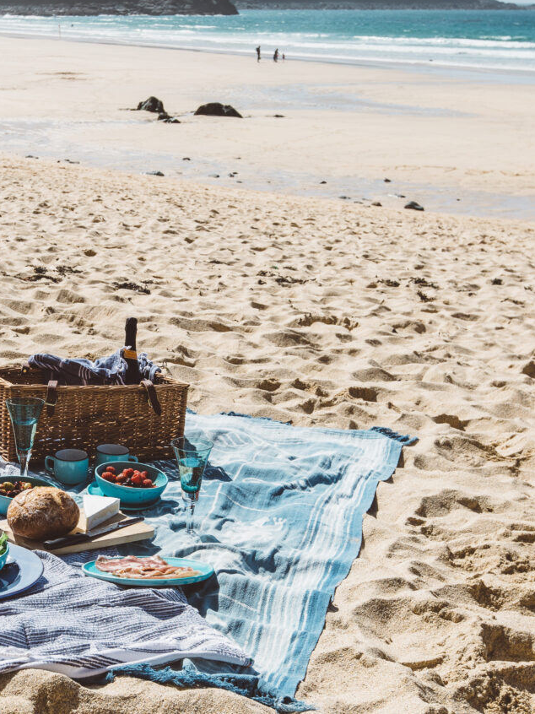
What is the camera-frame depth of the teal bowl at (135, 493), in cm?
396.7
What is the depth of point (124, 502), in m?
3.984
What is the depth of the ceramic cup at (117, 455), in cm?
434.0
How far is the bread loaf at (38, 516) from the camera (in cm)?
351.2
